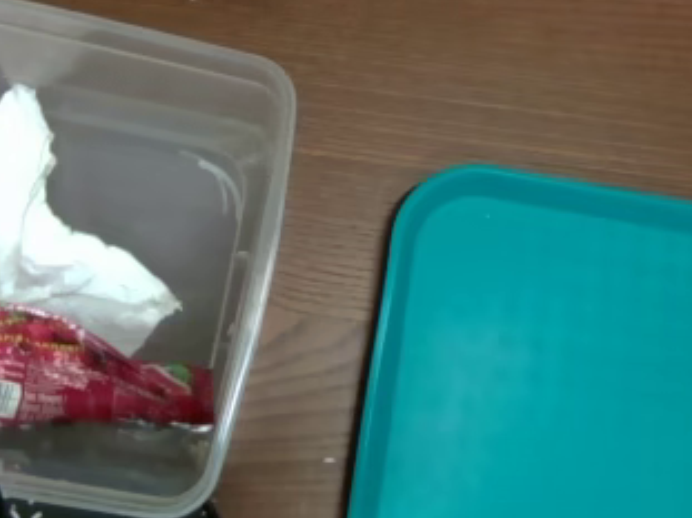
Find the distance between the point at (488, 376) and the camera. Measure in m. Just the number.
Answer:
0.381
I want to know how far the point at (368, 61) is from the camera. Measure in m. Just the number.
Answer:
0.411
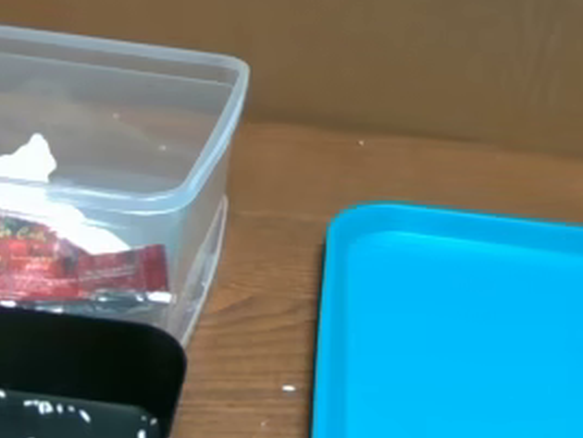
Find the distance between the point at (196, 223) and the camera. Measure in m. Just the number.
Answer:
0.322
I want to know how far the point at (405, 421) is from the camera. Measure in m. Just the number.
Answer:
0.324
